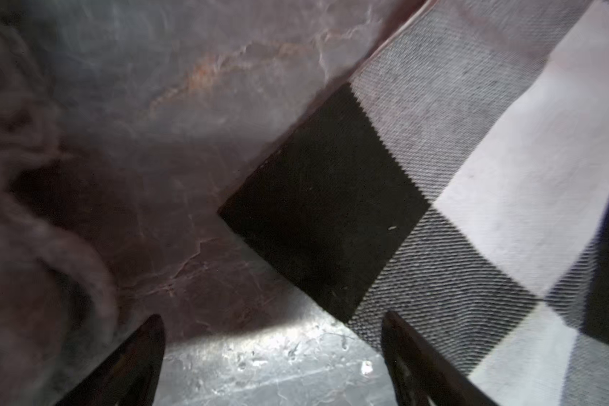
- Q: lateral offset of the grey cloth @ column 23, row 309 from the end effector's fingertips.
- Left by 2.7 inches.
